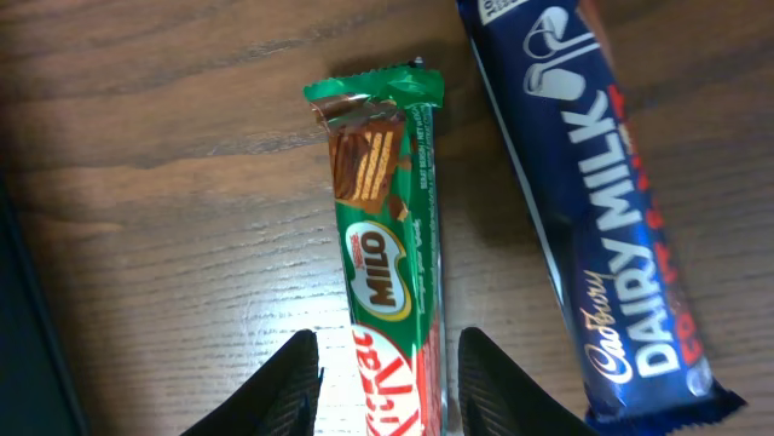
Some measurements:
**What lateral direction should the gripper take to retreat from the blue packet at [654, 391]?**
left

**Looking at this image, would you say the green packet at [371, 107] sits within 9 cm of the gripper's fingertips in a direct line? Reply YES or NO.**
YES

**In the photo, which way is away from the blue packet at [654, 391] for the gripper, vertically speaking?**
up

